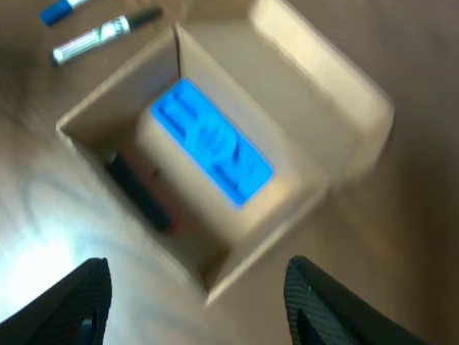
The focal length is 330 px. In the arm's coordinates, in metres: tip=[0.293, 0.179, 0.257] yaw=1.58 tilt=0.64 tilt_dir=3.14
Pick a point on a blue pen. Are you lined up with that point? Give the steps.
Blue pen: pixel (69, 6)
Spot straight below the gripper: (194, 244)
Offset right in the image ≈ -0.152 m
Offset up in the image ≈ 0.273 m
Image right, in the arm's axes = (cos(yaw), sin(yaw)) = (cos(1.58), sin(1.58)) = (-0.009, 1.000)
Image up, in the arm's axes = (-sin(yaw), cos(yaw)) = (-1.000, -0.009)
Move = offset right × image right + offset up × image up = -0.152 × (-0.009, 1.000) + 0.273 × (-1.000, -0.009) = (-0.272, -0.154) m
Goal = tip + move = (0.293, 0.179) + (-0.272, -0.154) = (0.021, 0.025) m
Distance to move = √((-0.272)² + (-0.154)²) = 0.313 m
Lined up (within 0.02 m)? 0.313 ≥ 0.02, so no
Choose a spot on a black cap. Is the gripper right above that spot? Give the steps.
Black cap: pixel (137, 18)
Spot straight below the gripper: (194, 244)
Offset right in the image ≈ -0.072 m
Offset up in the image ≈ 0.258 m
Image right, in the arm's axes = (cos(yaw), sin(yaw)) = (cos(1.58), sin(1.58)) = (-0.009, 1.000)
Image up, in the arm's axes = (-sin(yaw), cos(yaw)) = (-1.000, -0.009)
Move = offset right × image right + offset up × image up = -0.072 × (-0.009, 1.000) + 0.258 × (-1.000, -0.009) = (-0.257, -0.074) m
Goal = tip + move = (0.293, 0.179) + (-0.257, -0.074) = (0.036, 0.105) m
Distance to move = √((-0.257)² + (-0.074)²) = 0.267 m
Lined up (within 0.02 m)? 0.267 ≥ 0.02, so no
